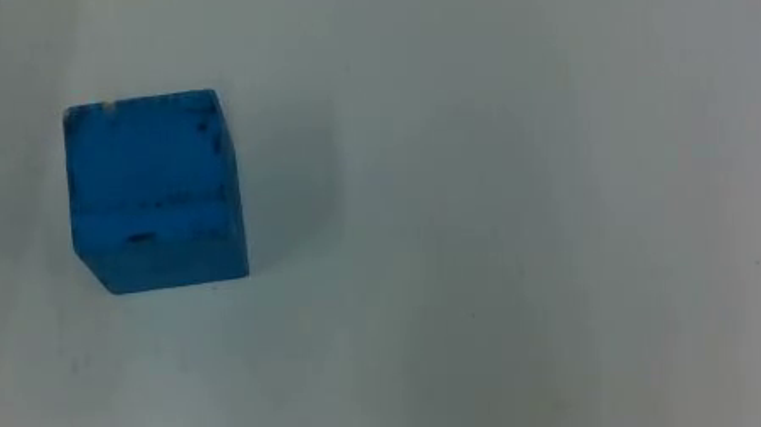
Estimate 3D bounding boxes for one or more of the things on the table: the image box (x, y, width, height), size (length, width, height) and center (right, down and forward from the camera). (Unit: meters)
1. blue cube: [64, 90, 185, 205]; [0.051, 0.051, 0.053]; [-0.072, -0.003, 0.345] m

